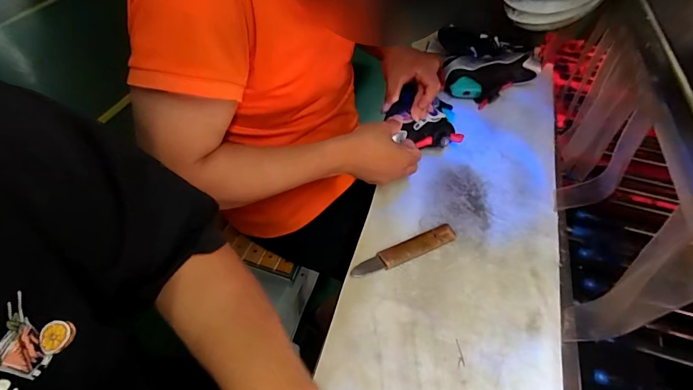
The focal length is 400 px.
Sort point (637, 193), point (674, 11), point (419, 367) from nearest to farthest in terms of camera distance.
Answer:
point (419, 367) < point (674, 11) < point (637, 193)

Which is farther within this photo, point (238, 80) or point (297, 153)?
point (297, 153)

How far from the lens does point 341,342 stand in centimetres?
46.7

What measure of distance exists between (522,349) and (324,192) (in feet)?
1.28

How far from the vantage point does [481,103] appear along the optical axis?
79.7 centimetres

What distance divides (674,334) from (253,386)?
579 millimetres

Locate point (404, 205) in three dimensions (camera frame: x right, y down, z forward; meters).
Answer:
(0.090, 0.017, 0.620)

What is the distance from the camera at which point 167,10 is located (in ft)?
1.37

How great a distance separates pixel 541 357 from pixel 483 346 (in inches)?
2.73

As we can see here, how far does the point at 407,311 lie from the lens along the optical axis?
49.9 cm

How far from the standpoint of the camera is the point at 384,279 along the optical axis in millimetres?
525

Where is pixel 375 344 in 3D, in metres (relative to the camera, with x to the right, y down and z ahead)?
(0.035, 0.176, 0.470)

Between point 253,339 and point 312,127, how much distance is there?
410 mm

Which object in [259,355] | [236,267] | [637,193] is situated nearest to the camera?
[259,355]

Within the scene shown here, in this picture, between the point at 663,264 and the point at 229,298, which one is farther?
the point at 663,264

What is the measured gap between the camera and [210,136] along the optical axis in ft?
1.61

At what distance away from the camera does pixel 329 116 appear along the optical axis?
2.220 feet

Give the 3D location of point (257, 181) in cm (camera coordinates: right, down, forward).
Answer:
(-11.5, -1.8, 51.4)

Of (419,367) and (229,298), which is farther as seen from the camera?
(419,367)

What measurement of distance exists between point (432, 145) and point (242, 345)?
49.1 centimetres

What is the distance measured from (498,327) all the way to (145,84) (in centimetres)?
49.9

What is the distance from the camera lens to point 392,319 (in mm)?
492

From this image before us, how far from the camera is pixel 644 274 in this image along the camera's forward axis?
0.42 metres
